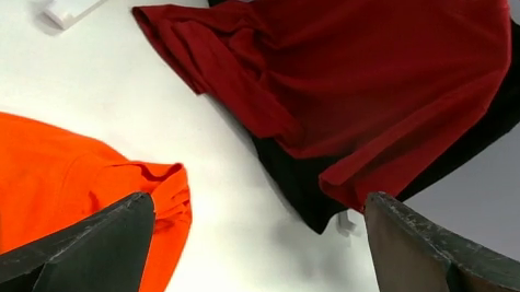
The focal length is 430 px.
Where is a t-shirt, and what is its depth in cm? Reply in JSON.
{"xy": [372, 76], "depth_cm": 61.6}
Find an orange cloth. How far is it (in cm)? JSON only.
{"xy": [7, 179], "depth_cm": 28.2}
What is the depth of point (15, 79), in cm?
41.7
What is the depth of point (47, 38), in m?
0.473
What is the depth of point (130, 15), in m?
0.610
